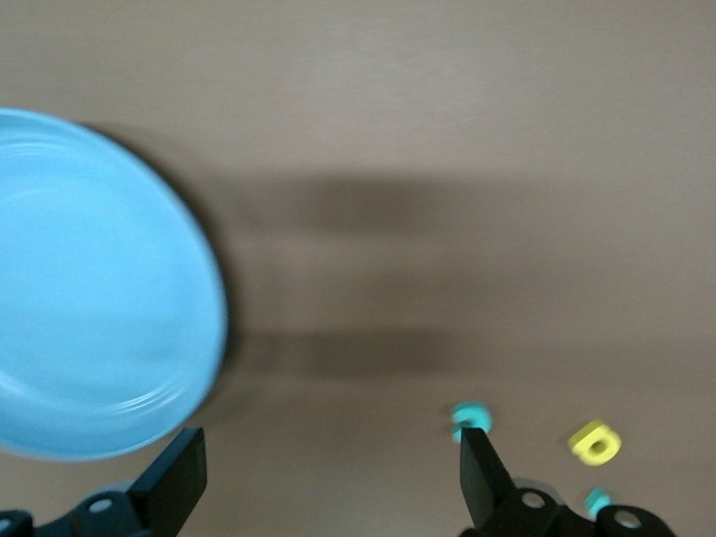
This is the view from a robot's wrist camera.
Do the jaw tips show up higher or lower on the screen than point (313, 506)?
higher

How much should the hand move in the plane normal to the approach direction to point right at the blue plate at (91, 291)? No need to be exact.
left by 15 centimetres; up by 4 centimetres

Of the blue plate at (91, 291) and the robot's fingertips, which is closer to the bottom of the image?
the robot's fingertips

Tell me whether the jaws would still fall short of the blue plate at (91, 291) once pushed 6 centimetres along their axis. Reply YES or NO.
YES

